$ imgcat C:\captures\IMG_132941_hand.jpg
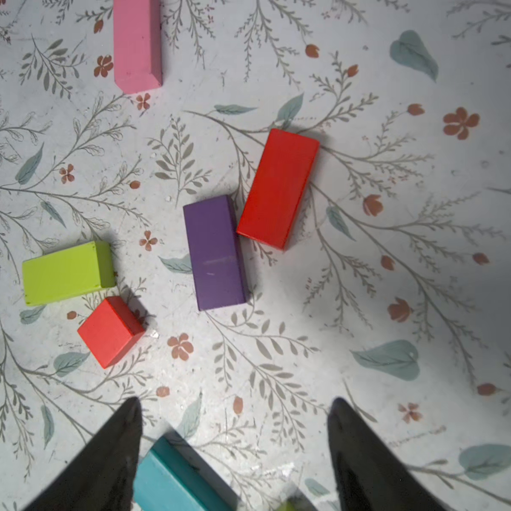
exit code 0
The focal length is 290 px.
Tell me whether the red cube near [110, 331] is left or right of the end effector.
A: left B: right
A
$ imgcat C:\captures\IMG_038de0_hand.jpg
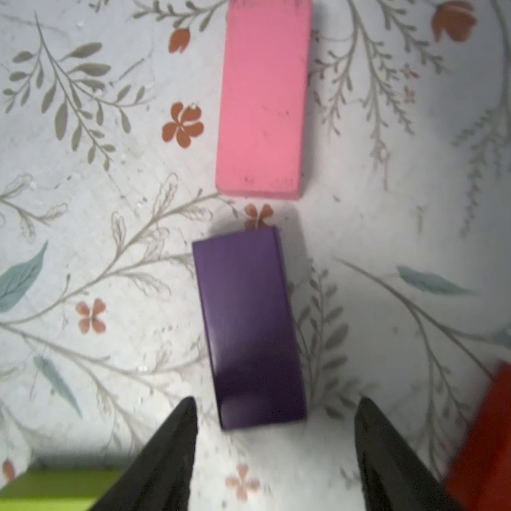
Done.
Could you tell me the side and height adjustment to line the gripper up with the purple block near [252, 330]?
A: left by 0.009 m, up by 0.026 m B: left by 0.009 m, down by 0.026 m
A
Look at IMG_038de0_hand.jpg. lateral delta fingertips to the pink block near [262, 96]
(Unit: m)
left by 0.006 m
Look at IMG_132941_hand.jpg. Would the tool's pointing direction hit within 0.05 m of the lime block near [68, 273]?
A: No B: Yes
A
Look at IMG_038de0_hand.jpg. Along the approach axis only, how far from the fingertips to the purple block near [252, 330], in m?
0.008 m
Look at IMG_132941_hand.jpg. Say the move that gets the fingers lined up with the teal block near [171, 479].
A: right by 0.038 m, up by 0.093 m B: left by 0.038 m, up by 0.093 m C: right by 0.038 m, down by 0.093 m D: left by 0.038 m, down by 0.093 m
D
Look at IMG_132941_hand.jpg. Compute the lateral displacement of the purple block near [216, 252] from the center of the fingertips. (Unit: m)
left by 0.014 m
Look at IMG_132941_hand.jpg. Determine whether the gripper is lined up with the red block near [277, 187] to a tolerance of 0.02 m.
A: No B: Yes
A
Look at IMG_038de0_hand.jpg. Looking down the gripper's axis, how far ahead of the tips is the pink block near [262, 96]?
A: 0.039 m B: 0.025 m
A
